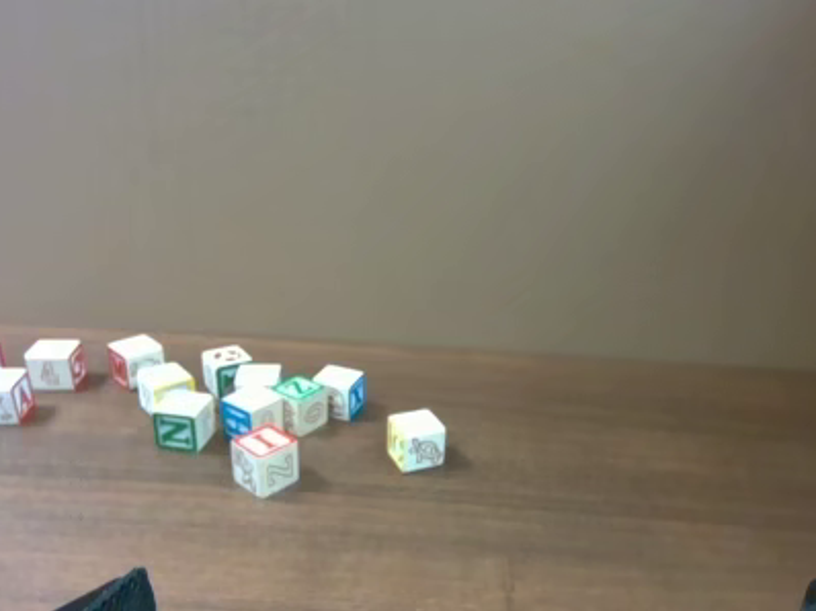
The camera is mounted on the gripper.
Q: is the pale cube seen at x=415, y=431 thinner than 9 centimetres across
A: Yes
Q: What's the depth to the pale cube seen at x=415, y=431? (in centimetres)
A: 44.0
